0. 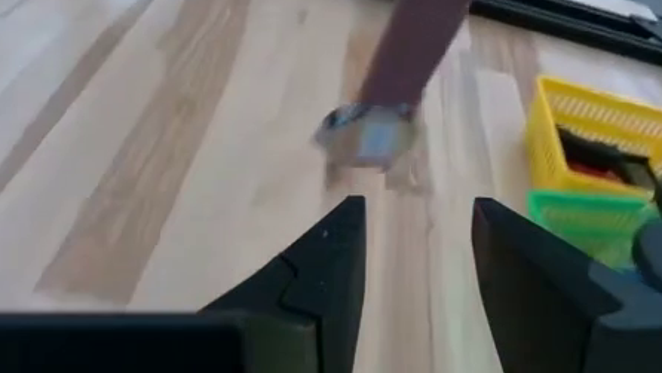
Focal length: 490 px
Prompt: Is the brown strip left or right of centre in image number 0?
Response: left

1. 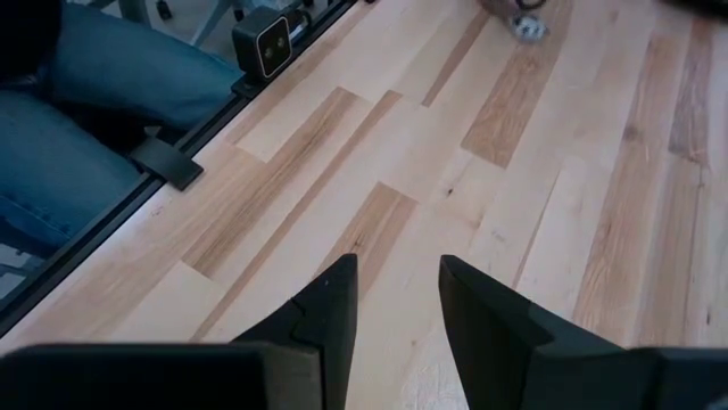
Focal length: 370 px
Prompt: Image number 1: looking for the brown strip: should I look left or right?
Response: right

